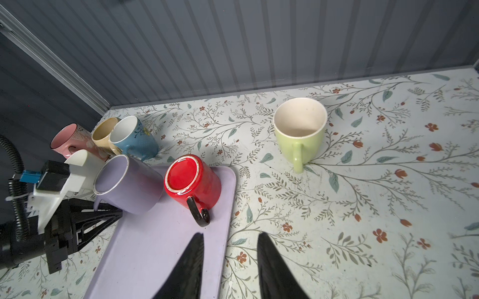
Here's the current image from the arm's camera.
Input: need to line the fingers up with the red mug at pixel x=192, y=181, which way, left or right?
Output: left
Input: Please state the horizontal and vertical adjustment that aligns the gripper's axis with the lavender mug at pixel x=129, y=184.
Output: left by 17.0 cm / down by 9.8 cm
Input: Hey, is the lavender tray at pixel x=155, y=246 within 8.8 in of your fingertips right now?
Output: no
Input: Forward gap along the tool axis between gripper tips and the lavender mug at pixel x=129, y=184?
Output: around 17.0 cm
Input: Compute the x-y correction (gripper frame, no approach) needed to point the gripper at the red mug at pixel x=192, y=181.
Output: left by 6.2 cm / down by 9.3 cm
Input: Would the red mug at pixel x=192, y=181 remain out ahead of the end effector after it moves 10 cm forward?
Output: yes
